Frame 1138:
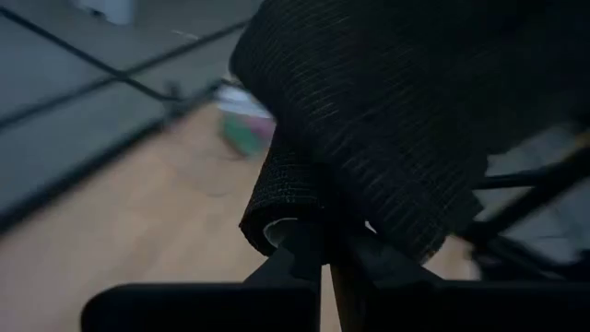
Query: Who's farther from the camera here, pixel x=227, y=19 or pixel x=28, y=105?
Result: Pixel x=227, y=19
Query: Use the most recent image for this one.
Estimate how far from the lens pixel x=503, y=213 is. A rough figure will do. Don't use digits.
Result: Sixty-five centimetres
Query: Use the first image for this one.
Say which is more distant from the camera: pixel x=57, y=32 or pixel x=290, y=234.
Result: Pixel x=57, y=32
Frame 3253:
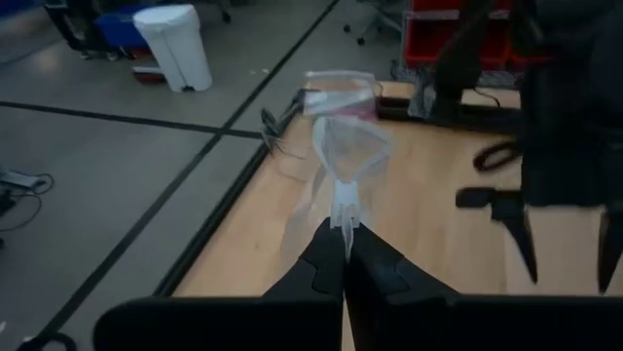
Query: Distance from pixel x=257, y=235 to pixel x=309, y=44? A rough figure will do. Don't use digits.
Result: Three hundred eighteen centimetres
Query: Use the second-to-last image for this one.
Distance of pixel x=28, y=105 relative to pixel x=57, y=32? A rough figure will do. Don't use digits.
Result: Eighty-four centimetres
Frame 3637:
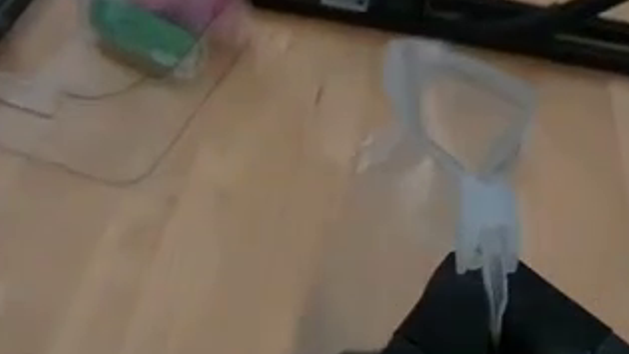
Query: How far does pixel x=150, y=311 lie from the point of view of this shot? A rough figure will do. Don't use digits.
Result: Forty-eight centimetres
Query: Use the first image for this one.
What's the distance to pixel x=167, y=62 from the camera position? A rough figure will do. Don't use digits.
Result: Two hundred thirty centimetres
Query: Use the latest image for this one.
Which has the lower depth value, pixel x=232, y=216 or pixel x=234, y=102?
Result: Pixel x=232, y=216
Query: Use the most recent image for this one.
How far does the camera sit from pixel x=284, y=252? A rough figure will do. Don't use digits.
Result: Fifty-two centimetres
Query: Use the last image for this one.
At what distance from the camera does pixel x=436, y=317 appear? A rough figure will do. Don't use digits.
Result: Eight centimetres
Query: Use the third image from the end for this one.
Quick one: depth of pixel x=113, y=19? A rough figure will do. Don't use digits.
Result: Two hundred forty centimetres
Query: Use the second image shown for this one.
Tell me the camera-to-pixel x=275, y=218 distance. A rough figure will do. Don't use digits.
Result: Fifty-eight centimetres
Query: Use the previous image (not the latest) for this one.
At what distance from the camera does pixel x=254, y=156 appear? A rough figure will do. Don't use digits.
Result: Sixty-nine centimetres
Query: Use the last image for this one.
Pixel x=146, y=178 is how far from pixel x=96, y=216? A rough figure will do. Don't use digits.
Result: Five centimetres
